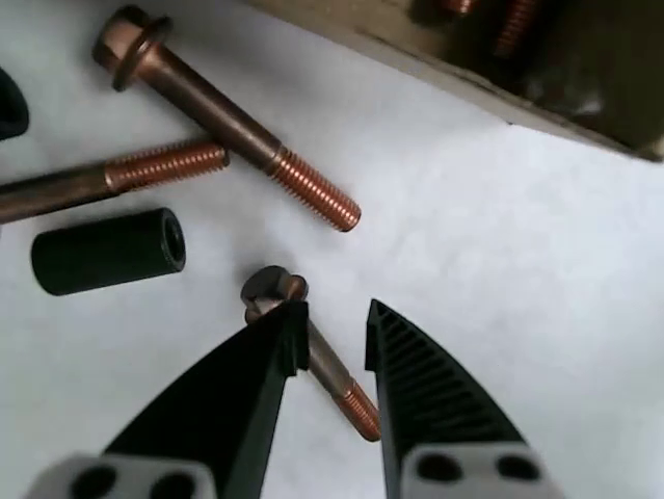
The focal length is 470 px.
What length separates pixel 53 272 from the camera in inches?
5.24

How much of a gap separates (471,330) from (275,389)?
89 millimetres

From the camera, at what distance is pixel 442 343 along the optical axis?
173 mm

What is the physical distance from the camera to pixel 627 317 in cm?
17.4

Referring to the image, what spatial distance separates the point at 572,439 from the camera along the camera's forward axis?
19.2 centimetres

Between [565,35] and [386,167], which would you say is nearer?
[565,35]

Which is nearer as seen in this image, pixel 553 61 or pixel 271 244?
pixel 553 61

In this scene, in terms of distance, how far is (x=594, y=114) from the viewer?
0.100 metres

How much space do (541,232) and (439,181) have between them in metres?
0.041

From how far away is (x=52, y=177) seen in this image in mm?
135

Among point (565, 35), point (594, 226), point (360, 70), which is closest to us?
point (565, 35)

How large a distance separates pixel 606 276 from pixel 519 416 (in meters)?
0.064

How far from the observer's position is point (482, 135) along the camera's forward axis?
149mm

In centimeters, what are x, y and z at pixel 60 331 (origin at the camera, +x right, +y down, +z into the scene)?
(-9.2, 2.8, 16.0)

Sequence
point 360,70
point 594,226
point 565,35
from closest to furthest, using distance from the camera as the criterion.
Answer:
point 565,35
point 360,70
point 594,226

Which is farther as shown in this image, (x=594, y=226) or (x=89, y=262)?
(x=594, y=226)

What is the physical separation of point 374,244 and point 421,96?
49 mm

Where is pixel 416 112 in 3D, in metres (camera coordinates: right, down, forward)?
(0.026, -0.042, 0.145)

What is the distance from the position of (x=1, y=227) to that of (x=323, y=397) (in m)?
0.122

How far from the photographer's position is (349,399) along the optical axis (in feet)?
0.559

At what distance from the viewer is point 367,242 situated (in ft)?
0.517

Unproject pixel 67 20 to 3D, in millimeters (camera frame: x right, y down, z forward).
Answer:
(-73, -63, 129)

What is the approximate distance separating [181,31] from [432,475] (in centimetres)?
12.7
